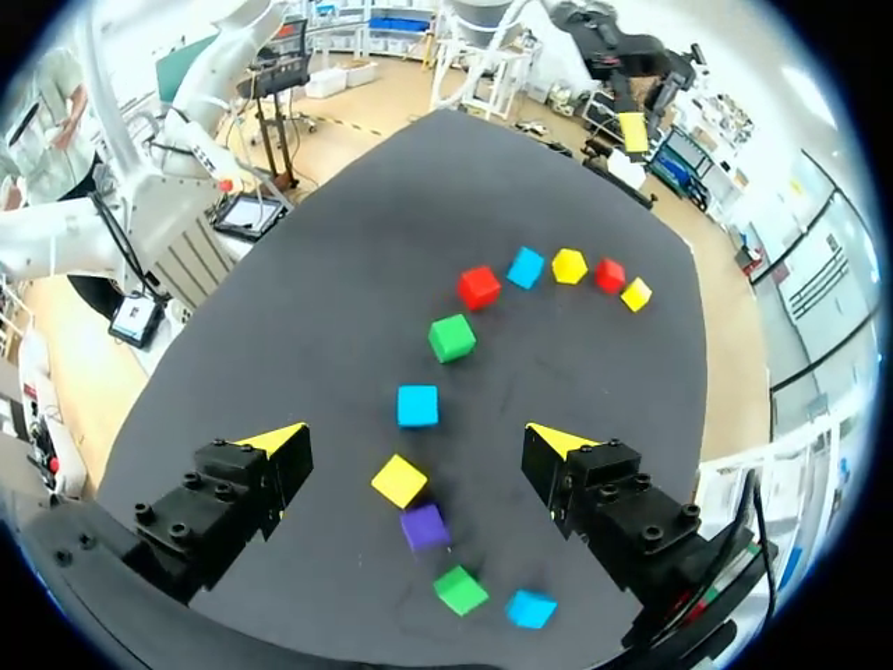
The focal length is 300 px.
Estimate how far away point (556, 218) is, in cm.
40.2
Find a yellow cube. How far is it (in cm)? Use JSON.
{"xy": [401, 480], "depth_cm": 19.6}
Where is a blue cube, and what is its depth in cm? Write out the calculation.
Pixel: (417, 404)
Opposite edges: (396, 406), (438, 406)
Span in pixels = 438 − 396 = 42 px
Physical span ≈ 3.3 cm
Depth = focal length × physical span / span in pixels = 300 × 3.3 / 42 = 23.6 cm
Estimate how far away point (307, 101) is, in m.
2.02
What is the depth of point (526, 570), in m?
0.19
